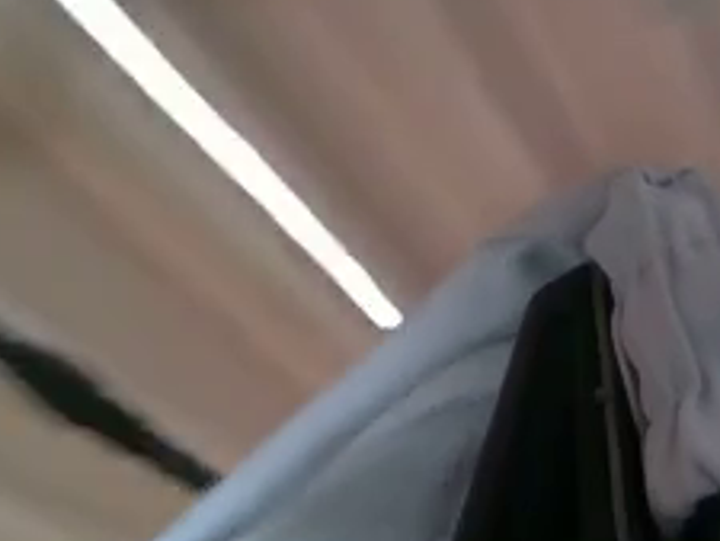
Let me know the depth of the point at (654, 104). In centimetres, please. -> 99.8
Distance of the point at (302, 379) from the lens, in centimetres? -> 109.2
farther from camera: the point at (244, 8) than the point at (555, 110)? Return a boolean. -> False
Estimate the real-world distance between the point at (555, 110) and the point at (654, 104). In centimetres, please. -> 10.7
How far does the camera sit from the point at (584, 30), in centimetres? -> 92.3
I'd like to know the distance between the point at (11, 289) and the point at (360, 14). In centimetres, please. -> 35.9
